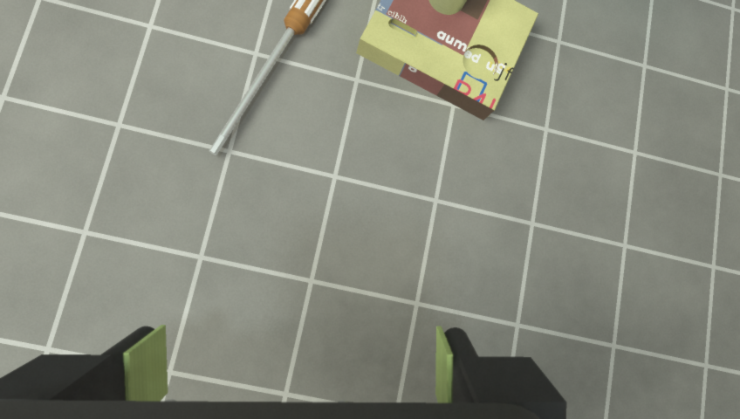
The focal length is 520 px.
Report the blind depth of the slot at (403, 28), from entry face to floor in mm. 5 mm
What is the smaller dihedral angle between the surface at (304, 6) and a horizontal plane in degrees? 7°
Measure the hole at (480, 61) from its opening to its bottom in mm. 4 mm
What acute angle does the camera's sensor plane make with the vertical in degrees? 77°
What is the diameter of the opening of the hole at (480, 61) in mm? 20 mm
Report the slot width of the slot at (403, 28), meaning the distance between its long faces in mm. 6 mm
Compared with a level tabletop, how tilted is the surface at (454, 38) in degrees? 0°
